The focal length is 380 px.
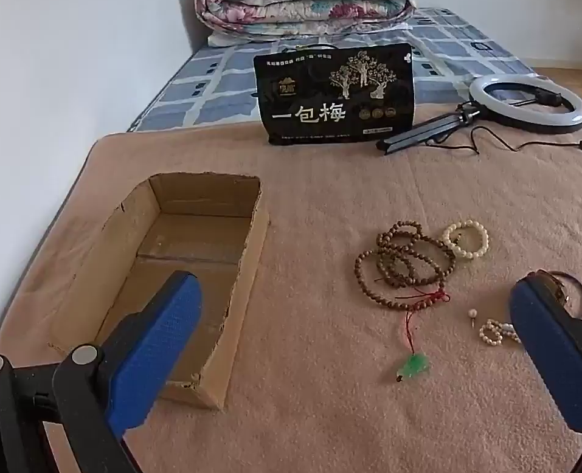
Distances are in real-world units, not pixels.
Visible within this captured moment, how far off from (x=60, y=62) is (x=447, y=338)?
2.289 ft

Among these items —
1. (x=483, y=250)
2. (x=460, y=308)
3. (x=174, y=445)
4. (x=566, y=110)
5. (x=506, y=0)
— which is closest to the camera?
(x=174, y=445)

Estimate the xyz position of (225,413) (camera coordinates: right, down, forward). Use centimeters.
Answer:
(-6.2, 15.6, 30.1)

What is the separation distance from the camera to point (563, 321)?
0.075 meters

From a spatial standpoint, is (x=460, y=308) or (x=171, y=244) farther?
(x=171, y=244)

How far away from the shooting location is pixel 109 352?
77 millimetres

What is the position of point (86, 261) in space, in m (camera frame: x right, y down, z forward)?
(-0.222, 0.036, 0.362)

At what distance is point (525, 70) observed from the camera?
77.2cm

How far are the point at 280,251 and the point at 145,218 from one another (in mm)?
185

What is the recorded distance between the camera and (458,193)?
1.497 feet

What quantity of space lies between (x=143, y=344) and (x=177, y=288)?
0.023m

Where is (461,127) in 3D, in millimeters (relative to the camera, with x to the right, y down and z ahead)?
(284, -178, 564)

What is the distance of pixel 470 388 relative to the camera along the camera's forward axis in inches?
10.92

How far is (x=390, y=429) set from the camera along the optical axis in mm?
269

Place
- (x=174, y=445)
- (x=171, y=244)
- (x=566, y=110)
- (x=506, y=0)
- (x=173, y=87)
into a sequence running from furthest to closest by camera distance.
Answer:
(x=506, y=0)
(x=173, y=87)
(x=566, y=110)
(x=171, y=244)
(x=174, y=445)

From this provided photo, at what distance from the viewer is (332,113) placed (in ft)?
1.772

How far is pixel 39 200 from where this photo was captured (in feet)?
1.633

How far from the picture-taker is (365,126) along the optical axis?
551 mm

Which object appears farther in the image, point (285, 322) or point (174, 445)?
point (285, 322)

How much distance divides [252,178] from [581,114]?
1.972 feet

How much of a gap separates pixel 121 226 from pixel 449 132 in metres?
0.505

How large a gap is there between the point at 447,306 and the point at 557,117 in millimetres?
439

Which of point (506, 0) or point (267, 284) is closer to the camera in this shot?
point (267, 284)
